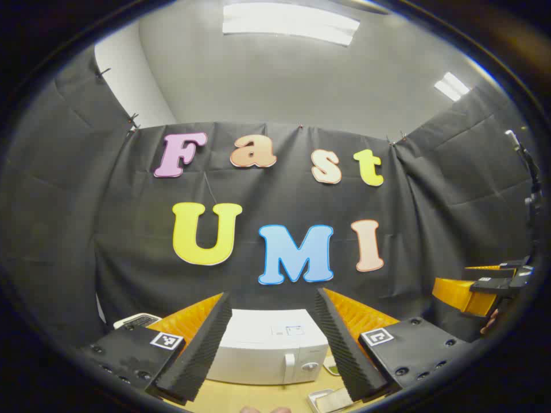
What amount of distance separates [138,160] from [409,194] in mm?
1714

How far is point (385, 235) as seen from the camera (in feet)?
2.978

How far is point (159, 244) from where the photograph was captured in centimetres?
72.4

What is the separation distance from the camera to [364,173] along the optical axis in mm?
1015

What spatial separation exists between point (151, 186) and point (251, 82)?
1.925 metres

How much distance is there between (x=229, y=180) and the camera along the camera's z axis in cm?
90.3

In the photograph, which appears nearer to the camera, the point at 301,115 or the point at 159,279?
the point at 159,279

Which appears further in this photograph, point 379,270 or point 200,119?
point 200,119

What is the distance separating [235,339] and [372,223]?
0.902m

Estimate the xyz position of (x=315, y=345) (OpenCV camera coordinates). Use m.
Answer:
(0.106, 0.398, 0.328)

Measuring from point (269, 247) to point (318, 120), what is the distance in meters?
2.250

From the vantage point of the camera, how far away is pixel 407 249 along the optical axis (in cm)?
85.1

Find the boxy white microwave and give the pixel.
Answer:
(269, 350)

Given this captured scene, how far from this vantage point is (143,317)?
47.2 centimetres

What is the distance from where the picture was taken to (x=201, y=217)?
821mm

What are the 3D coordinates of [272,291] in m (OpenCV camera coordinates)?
(-0.012, 0.436, 0.754)

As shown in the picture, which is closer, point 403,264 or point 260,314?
point 260,314

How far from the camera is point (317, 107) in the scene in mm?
2074
